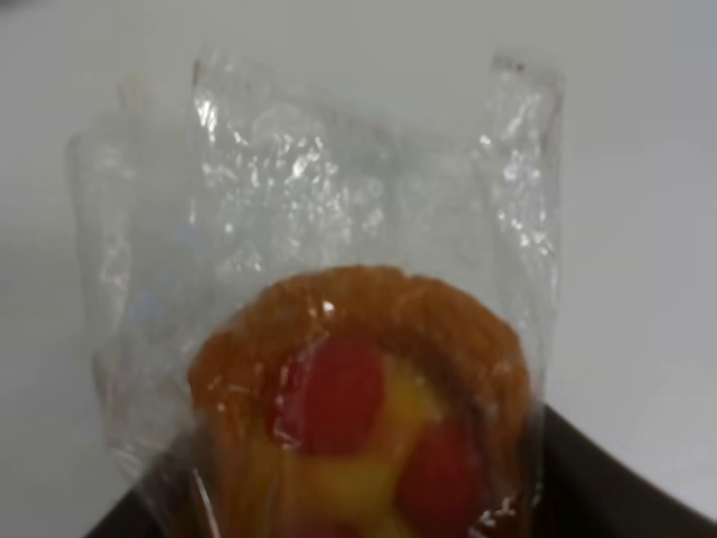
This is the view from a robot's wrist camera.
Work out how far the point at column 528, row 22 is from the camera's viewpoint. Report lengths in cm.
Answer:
The camera is 16.8cm from the point at column 528, row 22.
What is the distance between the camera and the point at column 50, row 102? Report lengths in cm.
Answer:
About 14.9cm from the camera.
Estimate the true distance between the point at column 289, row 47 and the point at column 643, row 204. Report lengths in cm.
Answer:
About 9.0cm.
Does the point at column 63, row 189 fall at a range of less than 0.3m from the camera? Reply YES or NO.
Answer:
YES.
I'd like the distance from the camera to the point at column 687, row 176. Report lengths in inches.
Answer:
Looks like 6.4in.
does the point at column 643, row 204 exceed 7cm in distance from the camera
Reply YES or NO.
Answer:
YES.
